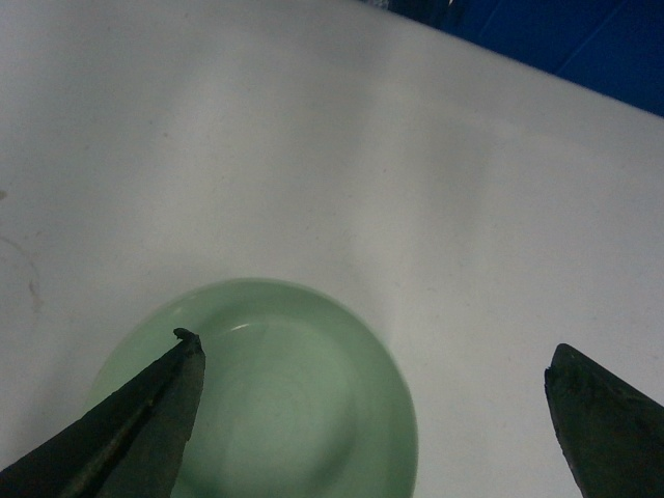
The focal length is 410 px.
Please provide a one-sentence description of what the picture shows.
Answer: A pale green round dish rests on a marked white surface, with two dark gripper fingers at the lower edges and a blue area at the top right.
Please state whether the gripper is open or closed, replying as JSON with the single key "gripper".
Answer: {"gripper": "open"}
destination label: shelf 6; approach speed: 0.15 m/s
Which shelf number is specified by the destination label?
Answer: Shelf 6
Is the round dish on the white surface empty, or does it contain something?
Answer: It is empty.
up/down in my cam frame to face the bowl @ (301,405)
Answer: down
